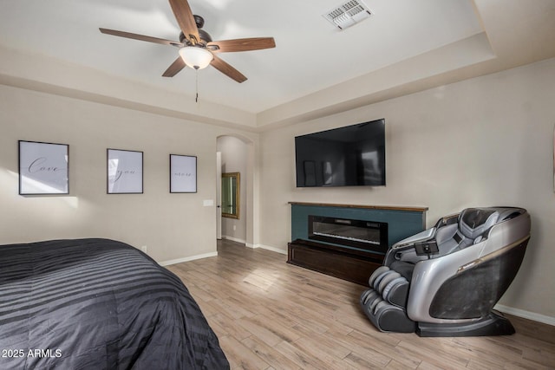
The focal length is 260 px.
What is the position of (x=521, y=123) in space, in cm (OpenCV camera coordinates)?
(247, -62, 262)

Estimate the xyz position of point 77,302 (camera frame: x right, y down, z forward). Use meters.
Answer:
(-0.92, 0.54, 1.19)

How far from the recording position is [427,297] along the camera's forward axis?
2133 mm

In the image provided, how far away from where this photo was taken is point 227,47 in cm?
225

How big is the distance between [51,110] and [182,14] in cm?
274

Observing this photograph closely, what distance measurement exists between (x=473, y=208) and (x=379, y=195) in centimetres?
123

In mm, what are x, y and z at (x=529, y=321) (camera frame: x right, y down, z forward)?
(2437, 1326, 2506)

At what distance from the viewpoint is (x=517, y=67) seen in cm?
264

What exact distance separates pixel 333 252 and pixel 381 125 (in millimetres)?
1915

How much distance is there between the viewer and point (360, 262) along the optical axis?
3426 millimetres

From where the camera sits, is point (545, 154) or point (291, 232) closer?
point (545, 154)

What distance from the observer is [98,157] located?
12.1 feet

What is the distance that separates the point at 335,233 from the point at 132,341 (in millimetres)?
3449

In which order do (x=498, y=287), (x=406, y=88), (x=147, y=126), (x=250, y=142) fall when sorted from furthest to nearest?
(x=250, y=142), (x=147, y=126), (x=406, y=88), (x=498, y=287)

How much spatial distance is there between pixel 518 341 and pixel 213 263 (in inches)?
151

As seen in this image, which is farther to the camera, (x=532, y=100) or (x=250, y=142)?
(x=250, y=142)

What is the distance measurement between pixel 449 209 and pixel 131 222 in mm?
4419

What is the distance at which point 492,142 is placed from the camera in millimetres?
2783

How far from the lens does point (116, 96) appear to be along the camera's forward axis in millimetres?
3473

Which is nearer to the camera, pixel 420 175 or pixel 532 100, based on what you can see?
pixel 532 100

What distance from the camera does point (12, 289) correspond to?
127 cm

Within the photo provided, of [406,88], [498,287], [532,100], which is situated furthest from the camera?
[406,88]

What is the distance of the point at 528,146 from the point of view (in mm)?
2592
